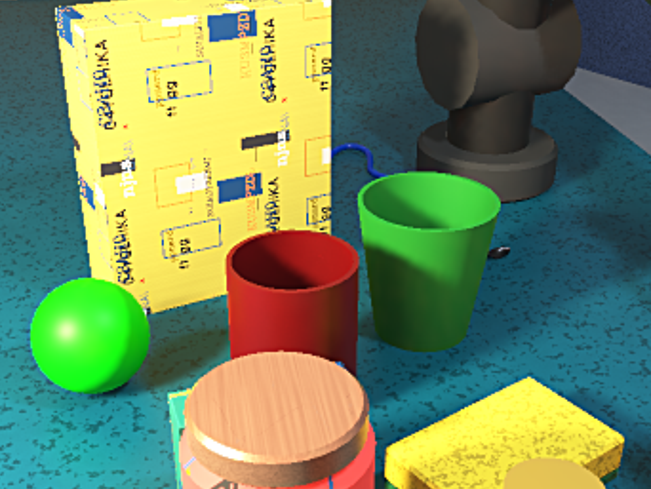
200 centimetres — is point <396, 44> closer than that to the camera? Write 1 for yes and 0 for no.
1
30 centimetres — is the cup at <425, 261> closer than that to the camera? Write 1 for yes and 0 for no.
0
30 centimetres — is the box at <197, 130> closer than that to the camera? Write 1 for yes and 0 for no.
0
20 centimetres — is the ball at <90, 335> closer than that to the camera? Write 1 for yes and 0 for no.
0
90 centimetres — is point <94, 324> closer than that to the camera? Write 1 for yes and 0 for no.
1
